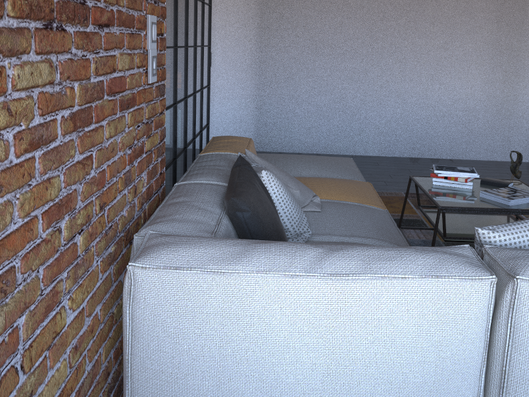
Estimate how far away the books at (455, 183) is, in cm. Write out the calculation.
Edges: (432, 180), (473, 183)
Actual size ≈ 26.3 cm
Size in pixels = √((473 - 432)² + (183 - 180)²) = 41 px
Focal length ≈ 580 px
Distance = focal length × actual size / size in pixels = 580 × 26.3 / 41 = 372.0 cm
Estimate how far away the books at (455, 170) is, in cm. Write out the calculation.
Edges: (432, 169), (477, 173)
Actual size ≈ 28.9 cm
Size in pixels = √((477 - 432)² + (173 - 169)²) = 45 px
Distance = focal length × actual size / size in pixels = 580 × 28.9 / 45 = 372.5 cm
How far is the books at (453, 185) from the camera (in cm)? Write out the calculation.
Edges: (432, 183), (473, 186)
Actual size ≈ 26.2 cm
Size in pixels = √((473 - 432)² + (186 - 183)²) = 41 px
Distance = focal length × actual size / size in pixels = 580 × 26.2 / 41 = 370.6 cm
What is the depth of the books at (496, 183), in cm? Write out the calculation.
Edges: (480, 180), (511, 182)
Actual size ≈ 20.3 cm
Size in pixels = √((511 - 480)² + (182 - 180)²) = 31 px
Distance = focal length × actual size / size in pixels = 580 × 20.3 / 31 = 379.8 cm
